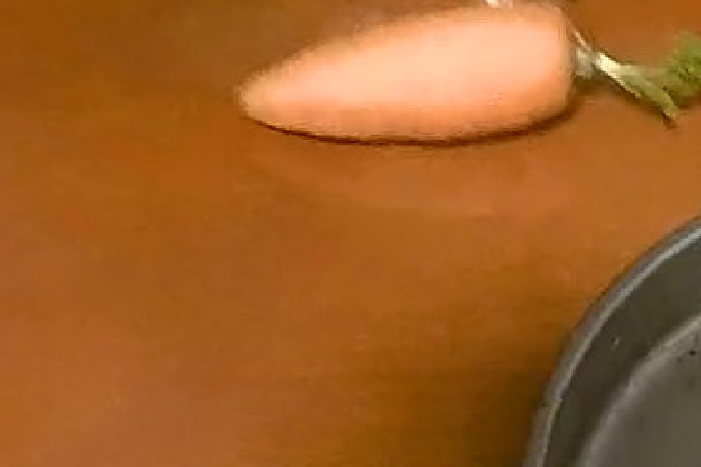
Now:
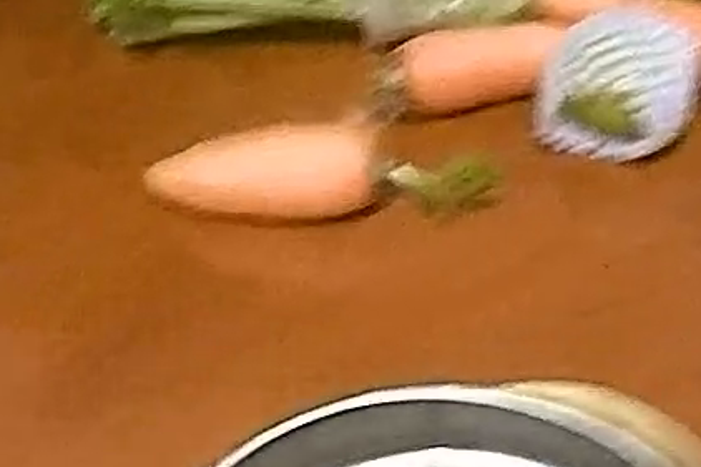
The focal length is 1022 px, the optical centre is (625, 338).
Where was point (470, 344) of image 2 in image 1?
out of view
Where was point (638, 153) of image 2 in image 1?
out of view
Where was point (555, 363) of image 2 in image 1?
out of view
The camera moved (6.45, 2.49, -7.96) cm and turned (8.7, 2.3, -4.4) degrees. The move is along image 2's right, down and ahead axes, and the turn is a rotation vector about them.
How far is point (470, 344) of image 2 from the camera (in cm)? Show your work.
Same point in image 1: out of view, so can't triangulate
Depth by eye ≈ 31.1 cm
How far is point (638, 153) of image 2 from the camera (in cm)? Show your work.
Same point in image 1: out of view, so can't triangulate
Depth by eye ≈ 37.6 cm
